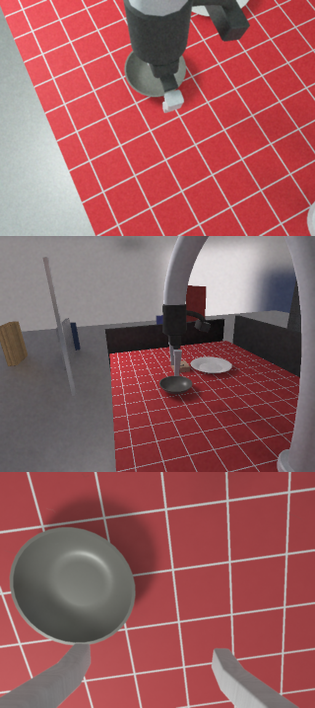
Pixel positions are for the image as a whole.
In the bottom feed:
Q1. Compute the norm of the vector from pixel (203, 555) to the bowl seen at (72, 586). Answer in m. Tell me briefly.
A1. The distance from pixel (203, 555) to the bowl seen at (72, 586) is 0.135 metres.

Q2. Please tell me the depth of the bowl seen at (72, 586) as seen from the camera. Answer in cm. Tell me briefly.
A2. The distance from the camera to the bowl seen at (72, 586) is 22.1 centimetres.

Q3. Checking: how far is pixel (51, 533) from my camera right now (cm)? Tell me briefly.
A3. Pixel (51, 533) sits 18.5 centimetres from the camera.

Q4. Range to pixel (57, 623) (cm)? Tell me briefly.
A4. The camera is separated from pixel (57, 623) by 22.1 centimetres.

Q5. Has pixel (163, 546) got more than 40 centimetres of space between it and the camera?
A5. no

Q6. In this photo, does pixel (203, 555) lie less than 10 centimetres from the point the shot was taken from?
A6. no

